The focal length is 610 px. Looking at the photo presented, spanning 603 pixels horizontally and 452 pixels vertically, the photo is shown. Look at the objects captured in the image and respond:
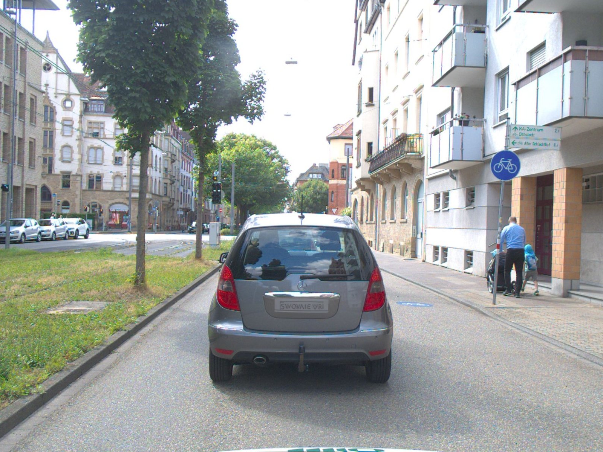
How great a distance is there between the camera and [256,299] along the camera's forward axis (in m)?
5.44

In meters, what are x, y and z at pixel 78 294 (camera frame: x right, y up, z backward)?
(-4.21, -1.23, -11.52)

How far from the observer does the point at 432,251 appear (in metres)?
25.5

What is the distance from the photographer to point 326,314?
546 centimetres

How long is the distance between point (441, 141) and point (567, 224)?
7316mm

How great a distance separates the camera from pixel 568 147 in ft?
45.3

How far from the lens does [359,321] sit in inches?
214

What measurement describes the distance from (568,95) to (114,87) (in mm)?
8463

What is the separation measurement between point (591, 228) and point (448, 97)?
980cm

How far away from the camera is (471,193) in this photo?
69.2ft

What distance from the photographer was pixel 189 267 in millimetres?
18938

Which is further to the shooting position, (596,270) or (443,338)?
(596,270)

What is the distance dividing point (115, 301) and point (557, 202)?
10.1 m

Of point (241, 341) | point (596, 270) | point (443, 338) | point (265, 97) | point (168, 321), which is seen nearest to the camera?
point (241, 341)

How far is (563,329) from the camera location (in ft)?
31.7

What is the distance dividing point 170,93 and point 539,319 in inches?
305

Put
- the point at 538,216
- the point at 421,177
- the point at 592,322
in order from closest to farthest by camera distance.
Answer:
1. the point at 592,322
2. the point at 538,216
3. the point at 421,177

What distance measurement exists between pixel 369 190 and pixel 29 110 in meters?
27.0

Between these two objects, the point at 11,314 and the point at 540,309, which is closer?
the point at 11,314

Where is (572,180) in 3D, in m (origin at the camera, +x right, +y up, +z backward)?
(6.16, 0.99, -13.81)

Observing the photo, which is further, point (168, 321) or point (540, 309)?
point (540, 309)

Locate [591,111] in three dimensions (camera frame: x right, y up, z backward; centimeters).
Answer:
(547, 205, -1142)

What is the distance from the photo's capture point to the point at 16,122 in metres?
45.2
